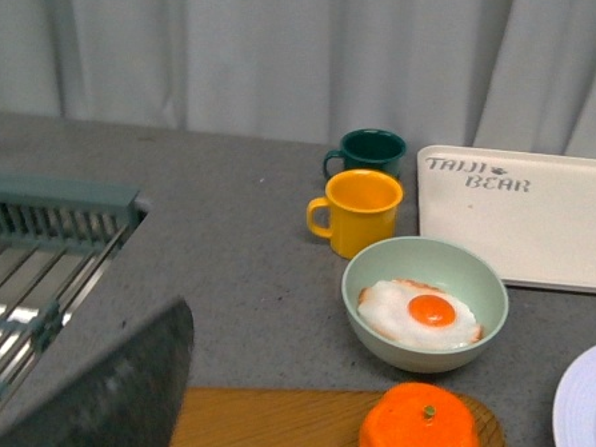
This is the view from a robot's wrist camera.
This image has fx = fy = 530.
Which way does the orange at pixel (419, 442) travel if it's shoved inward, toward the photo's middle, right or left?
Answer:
Left.
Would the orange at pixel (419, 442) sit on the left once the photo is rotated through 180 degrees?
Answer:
Yes.
